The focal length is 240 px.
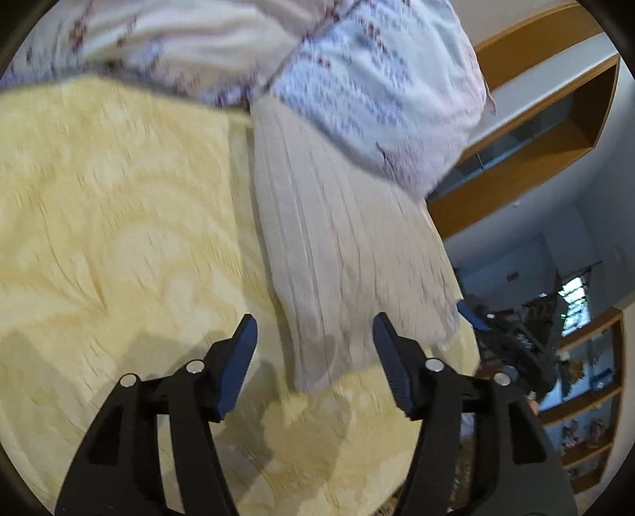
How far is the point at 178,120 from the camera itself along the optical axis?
0.542ft

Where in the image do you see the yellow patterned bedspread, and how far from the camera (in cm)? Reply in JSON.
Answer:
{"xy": [119, 222], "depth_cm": 10.6}

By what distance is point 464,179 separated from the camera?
1503 mm

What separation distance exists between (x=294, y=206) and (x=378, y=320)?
0.099m

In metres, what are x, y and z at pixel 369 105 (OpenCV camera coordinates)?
(0.068, -0.195, 0.262)

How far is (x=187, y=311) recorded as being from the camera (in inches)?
4.67

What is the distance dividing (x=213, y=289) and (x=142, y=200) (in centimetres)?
7.4

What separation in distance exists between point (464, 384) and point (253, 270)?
142mm

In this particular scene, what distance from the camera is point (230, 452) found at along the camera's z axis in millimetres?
98

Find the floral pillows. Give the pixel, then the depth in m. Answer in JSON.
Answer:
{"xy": [381, 91], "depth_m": 0.250}

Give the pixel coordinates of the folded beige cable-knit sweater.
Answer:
(349, 254)

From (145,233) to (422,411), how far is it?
0.518 ft

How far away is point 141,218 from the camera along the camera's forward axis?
11.8 centimetres

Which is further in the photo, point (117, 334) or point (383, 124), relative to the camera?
point (383, 124)

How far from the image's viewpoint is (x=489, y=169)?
1.352 m

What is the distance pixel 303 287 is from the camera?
0.150 meters

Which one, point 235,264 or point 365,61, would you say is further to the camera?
point 365,61

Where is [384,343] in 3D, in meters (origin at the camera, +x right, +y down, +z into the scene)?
(0.030, 0.037, 0.099)

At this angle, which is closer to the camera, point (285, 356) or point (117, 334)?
point (117, 334)

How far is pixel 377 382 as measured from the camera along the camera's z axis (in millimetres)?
203
